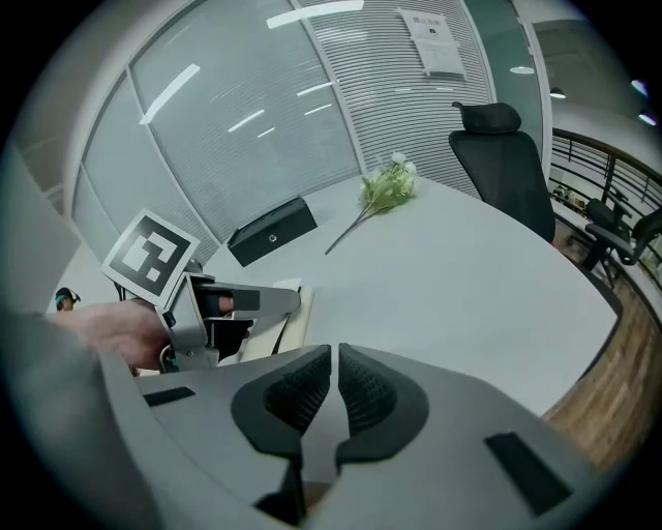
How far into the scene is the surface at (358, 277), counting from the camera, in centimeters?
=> Approx. 22.9 centimeters.
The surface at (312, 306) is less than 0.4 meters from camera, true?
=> Yes.
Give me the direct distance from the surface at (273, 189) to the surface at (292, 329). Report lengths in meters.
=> Approx. 0.932 meters.
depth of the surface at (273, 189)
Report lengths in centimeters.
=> Approx. 86.9 centimeters.
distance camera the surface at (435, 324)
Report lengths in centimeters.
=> Approx. 13.8 centimeters.
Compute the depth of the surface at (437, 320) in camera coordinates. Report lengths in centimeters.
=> Approx. 14.1 centimeters.
